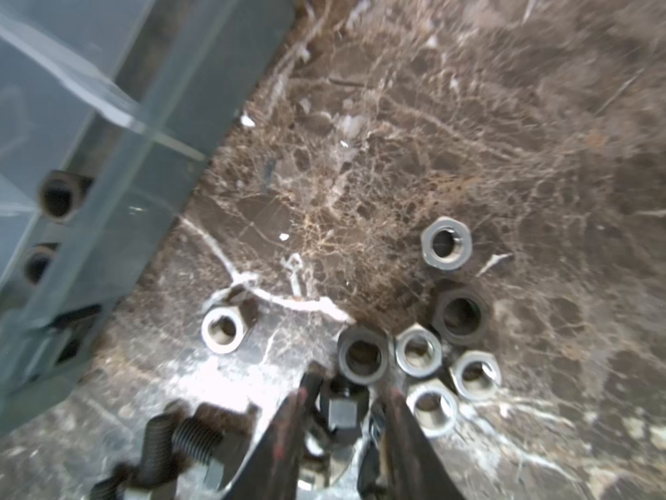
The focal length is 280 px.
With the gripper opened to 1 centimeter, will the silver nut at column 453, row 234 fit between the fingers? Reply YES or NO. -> NO
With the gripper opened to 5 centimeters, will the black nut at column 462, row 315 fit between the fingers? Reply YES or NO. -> YES
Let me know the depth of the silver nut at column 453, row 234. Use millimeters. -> 130 millimeters
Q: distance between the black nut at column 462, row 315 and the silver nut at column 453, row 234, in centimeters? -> 3.5 centimeters
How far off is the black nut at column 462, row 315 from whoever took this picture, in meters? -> 0.130 meters
